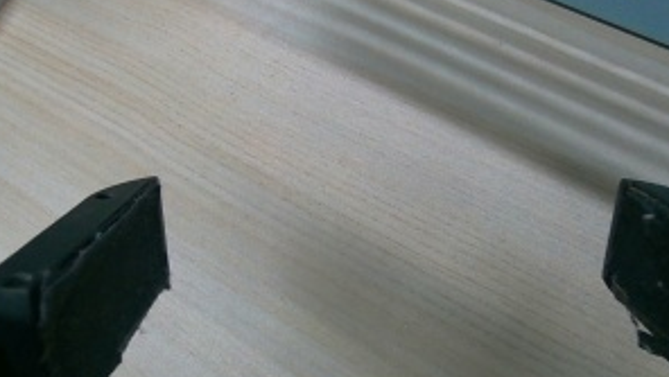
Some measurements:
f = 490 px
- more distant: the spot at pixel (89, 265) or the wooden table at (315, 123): The wooden table at (315, 123)
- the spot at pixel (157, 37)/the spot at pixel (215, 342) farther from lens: The spot at pixel (157, 37)
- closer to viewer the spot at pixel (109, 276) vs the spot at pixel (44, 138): The spot at pixel (109, 276)
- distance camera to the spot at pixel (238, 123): 15 centimetres
